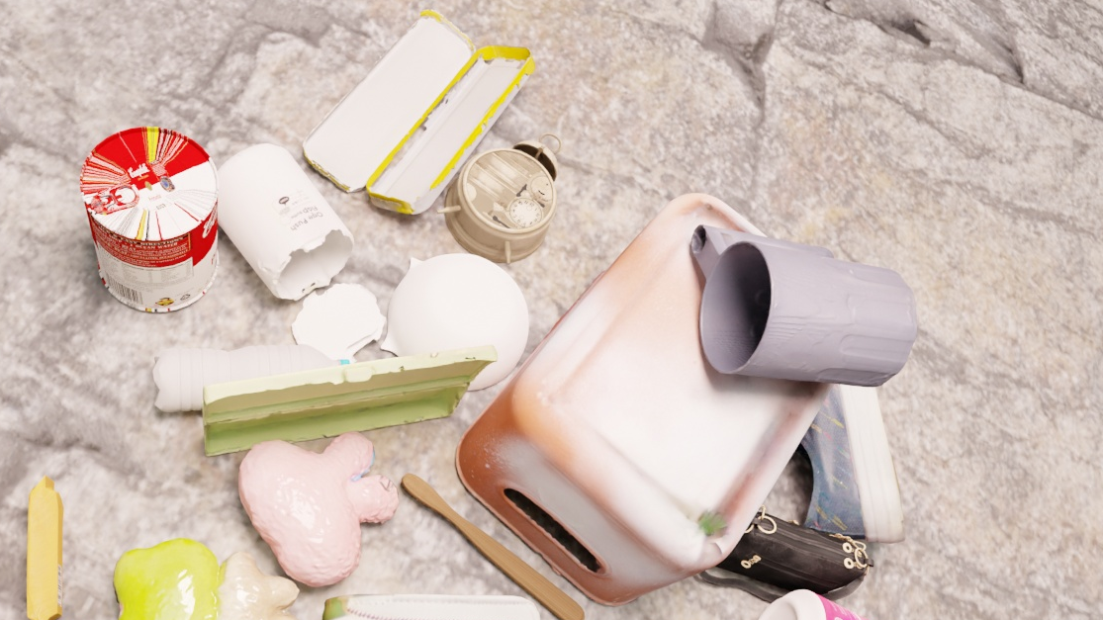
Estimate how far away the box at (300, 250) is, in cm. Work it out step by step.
Endpoints: (234, 154), (364, 347)
Physical size ≈ 17.5 cm
Size in the image = sqrt((364 - 234)^2 + (347 - 154)^2) = 233 px
Focal length ≈ 910 px
Distance from the camera = focal length * physical size / size in the image = 910 * 17.5 / 233 = 68.3 cm
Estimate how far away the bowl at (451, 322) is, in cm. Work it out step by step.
Endpoints: (395, 288), (525, 349)
Physical size ≈ 11.2 cm
Size in the image = sqrt((525 - 395)^2 + (349 - 288)^2) = 144 px
Distance from the camera = focal length * physical size / size in the image = 910 * 11.2 / 144 = 70.8 cm
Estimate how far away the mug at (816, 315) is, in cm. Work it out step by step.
Endpoints: (701, 294), (916, 337)
Physical size ≈ 14.3 cm
Size in the image = sqrt((916 - 701)^2 + (337 - 294)^2) = 219 px
Distance from the camera = focal length * physical size / size in the image = 910 * 14.3 / 219 = 59.4 cm
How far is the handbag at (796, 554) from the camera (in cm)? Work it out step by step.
Endpoints: (698, 576), (872, 563)
Physical size ≈ 13.0 cm
Size in the image = sqrt((872 - 698)^2 + (576 - 563)^2) = 174 px
Distance from the camera = focal length * physical size / size in the image = 910 * 13.0 / 174 = 68.0 cm
